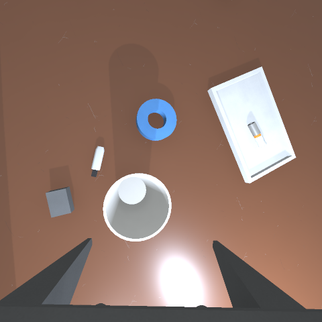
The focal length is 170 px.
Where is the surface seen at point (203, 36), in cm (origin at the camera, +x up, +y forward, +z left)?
(23.5, 33.0, -8.1)

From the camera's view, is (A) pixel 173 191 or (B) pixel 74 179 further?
(A) pixel 173 191

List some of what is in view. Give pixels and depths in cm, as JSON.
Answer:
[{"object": "cup", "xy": [137, 207], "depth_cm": 28.3}, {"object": "block", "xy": [60, 202], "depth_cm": 25.8}, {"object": "battery", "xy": [257, 134], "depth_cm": 34.0}, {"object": "tray", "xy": [247, 108], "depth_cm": 35.0}, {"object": "plug", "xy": [97, 160], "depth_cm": 27.8}]

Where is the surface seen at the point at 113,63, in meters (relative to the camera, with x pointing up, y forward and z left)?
(0.166, 0.293, 0.081)

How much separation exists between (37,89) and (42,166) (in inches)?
4.82

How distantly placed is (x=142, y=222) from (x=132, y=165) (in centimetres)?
10.5

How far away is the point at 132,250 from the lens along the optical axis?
30.4 centimetres

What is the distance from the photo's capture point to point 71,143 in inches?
10.98

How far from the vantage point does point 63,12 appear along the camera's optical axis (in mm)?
274

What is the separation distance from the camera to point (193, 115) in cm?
32.7

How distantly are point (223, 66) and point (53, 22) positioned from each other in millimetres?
303

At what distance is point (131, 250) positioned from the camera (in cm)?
30.3

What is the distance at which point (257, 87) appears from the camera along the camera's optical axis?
35.5 cm

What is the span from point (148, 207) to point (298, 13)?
0.504 m

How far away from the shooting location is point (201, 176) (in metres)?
0.332

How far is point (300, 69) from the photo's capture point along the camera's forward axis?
15.01 inches
